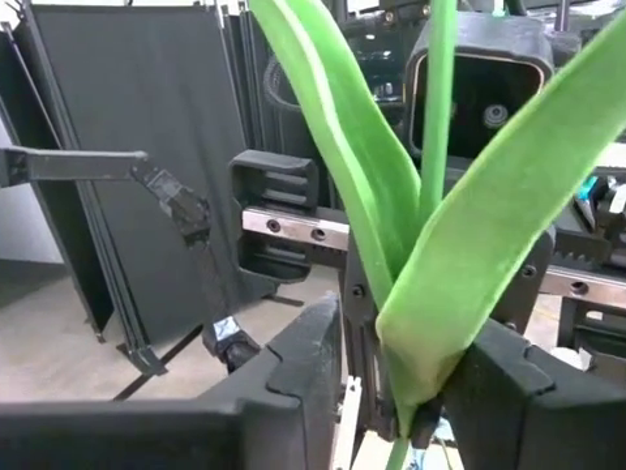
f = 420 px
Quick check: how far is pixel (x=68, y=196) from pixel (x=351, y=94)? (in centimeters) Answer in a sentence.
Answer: The segment joining pixel (x=68, y=196) and pixel (x=351, y=94) has a length of 260.3 cm.
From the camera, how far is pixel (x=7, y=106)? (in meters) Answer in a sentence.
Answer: The distance between the lens and pixel (x=7, y=106) is 2.116 m.
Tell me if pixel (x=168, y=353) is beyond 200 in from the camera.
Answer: no
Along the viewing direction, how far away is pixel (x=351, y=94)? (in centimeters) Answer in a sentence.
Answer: In camera coordinates, pixel (x=351, y=94) has a depth of 9.0 cm.
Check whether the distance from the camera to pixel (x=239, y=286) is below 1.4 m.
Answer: no
